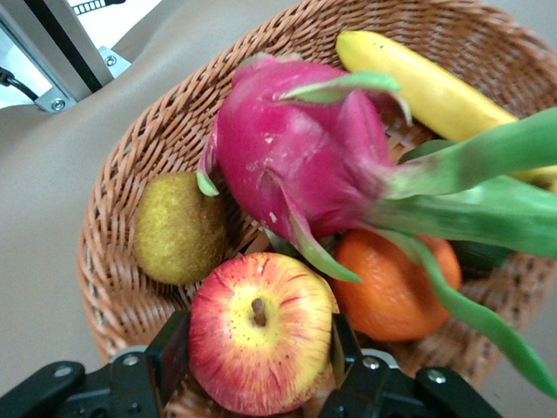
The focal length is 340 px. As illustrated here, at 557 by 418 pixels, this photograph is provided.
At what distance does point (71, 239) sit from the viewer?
25.0 cm

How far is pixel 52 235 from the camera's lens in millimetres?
251

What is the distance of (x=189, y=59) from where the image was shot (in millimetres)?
294

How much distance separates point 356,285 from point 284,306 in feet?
0.148

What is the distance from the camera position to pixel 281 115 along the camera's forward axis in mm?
164

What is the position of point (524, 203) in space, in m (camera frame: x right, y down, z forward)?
(0.098, -0.004, 0.135)

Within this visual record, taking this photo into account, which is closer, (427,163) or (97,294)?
(427,163)

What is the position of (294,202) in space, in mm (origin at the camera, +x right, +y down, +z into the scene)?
(6, -5, 162)

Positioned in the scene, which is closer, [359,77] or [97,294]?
[359,77]

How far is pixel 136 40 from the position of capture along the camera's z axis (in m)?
0.313

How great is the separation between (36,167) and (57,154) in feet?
0.061

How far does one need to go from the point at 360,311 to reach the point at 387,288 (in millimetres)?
18

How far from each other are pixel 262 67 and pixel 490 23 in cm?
17.6

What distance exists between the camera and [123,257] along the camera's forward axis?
194mm

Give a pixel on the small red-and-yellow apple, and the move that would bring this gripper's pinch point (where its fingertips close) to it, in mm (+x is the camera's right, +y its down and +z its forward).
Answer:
(258, 343), offset (1, -8, -23)

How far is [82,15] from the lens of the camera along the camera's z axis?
1.052 feet

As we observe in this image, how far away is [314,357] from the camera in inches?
5.51

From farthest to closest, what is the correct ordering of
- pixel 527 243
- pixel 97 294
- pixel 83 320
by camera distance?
pixel 83 320
pixel 97 294
pixel 527 243
